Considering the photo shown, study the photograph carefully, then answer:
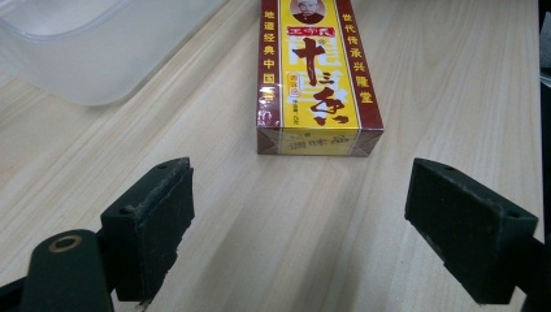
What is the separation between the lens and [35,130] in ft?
0.491

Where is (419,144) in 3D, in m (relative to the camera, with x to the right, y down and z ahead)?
(0.080, -0.006, 0.156)

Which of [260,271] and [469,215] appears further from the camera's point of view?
[260,271]

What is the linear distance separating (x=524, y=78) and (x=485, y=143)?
0.072 metres

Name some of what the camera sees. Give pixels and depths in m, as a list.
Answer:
- box (315,83): 0.142 m

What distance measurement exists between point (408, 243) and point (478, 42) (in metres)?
0.171

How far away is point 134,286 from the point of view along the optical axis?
2.54 inches

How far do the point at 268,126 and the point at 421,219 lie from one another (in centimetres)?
7.2

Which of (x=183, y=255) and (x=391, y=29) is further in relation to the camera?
(x=391, y=29)

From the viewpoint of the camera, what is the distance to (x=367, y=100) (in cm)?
13.7

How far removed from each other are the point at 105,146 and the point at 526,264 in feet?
0.559

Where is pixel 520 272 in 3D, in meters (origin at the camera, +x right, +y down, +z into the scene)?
(0.056, 0.026, 0.064)

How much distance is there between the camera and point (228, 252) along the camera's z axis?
0.123m

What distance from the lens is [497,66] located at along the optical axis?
19.3 centimetres

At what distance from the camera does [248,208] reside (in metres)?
0.134

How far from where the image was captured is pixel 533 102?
0.177 m

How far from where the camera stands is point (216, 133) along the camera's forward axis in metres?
0.154
